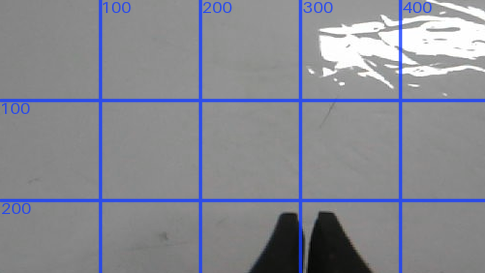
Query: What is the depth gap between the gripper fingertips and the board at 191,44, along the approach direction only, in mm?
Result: Around 123 millimeters forward.
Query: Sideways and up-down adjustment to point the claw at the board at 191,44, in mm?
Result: The move is 52 millimeters left and 23 millimeters up.
